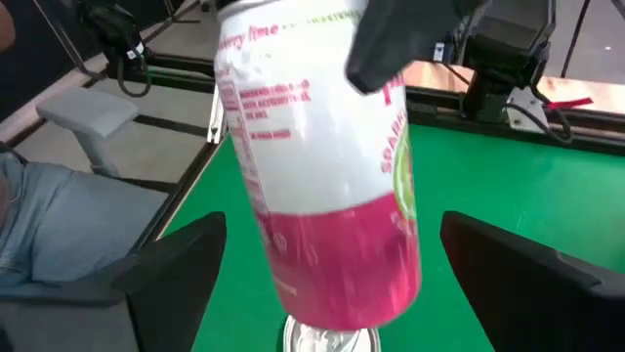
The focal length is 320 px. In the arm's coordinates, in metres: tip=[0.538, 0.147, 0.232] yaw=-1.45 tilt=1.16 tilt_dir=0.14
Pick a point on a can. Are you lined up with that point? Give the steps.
Can: at (319, 135)
Going straight down, the gripper lands at: (341, 227)
Offset right in the image ≈ -0.006 m
Offset up in the image ≈ 0.007 m
Image right, in the arm's axes = (cos(yaw), sin(yaw)) = (cos(-1.45), sin(-1.45)) = (0.121, -0.993)
Image up, in the arm's axes = (-sin(yaw), cos(yaw)) = (0.993, 0.121)
Move = offset right × image right + offset up × image up = -0.006 × (0.121, -0.993) + 0.007 × (0.993, 0.121) = (0.006, 0.007) m
Target = tip + move = (0.538, 0.147) + (0.006, 0.007) = (0.544, 0.154) m
Length of the move = √(0.006² + 0.007²) = 0.009 m
Lined up (within 0.02 m)? 0.009 < 0.02, so yes
